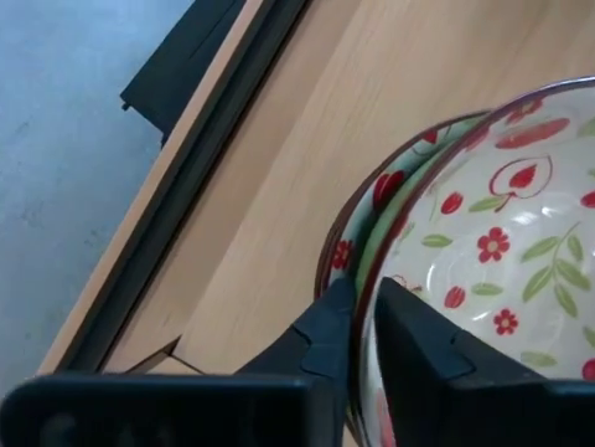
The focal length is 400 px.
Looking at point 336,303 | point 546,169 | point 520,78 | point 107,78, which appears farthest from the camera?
point 107,78

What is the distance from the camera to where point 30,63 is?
38.93 inches

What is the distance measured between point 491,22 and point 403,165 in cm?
16.1

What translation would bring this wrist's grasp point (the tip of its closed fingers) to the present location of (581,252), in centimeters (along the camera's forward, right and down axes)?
(2.8, 8.5, -1.0)

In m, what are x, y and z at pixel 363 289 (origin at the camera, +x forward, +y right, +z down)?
(0.091, 0.015, 0.015)

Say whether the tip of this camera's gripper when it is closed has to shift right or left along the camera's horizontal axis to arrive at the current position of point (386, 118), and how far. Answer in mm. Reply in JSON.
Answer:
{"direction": "right", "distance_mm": 31}

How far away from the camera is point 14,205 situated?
3.288 ft

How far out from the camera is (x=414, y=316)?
0.08m

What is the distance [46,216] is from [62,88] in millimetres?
305

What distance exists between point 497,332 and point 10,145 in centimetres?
116.6

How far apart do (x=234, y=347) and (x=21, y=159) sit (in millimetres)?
1014

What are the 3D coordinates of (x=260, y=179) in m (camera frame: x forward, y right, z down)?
(0.235, -0.021, -0.025)

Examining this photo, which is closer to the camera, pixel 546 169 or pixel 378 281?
pixel 378 281

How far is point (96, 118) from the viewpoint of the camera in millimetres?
978

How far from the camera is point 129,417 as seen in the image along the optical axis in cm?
3.5

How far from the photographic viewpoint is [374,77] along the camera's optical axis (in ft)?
0.72

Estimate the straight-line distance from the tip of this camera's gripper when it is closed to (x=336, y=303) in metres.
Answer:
0.03

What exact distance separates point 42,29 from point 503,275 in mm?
1181

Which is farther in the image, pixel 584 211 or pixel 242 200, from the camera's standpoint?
pixel 242 200

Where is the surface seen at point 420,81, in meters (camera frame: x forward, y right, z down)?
(0.217, 0.068, -0.078)

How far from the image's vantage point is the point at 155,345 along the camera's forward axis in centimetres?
24.5

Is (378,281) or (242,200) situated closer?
(378,281)

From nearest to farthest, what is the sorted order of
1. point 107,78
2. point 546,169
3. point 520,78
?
point 546,169
point 520,78
point 107,78

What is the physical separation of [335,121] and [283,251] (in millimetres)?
77

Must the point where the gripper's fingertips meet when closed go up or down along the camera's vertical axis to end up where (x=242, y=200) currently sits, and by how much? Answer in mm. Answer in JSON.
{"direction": "up", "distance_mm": 33}

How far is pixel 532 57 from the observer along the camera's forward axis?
0.21 meters

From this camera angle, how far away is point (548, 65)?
208 millimetres
